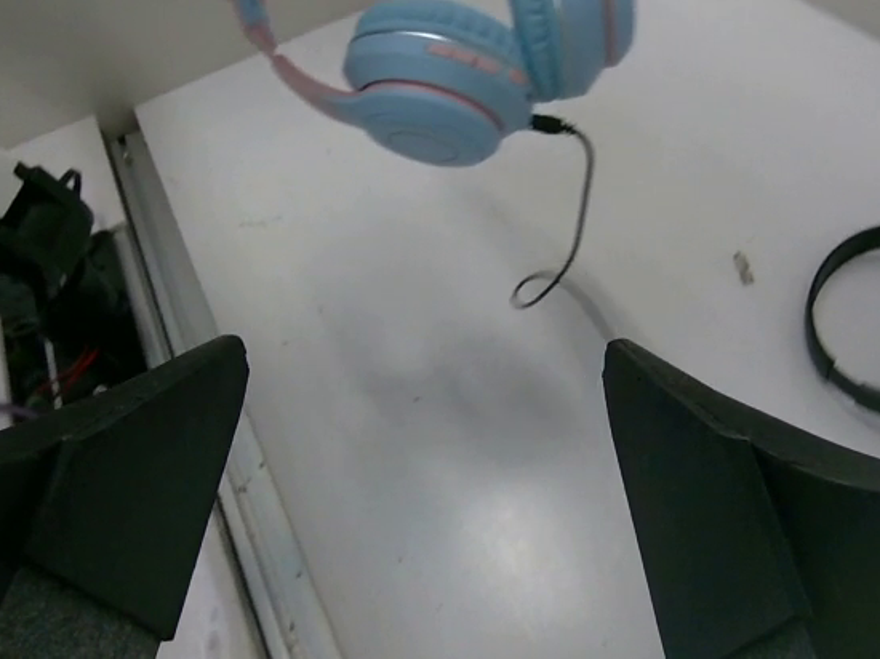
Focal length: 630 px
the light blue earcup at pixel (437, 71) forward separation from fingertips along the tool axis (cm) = 14.7
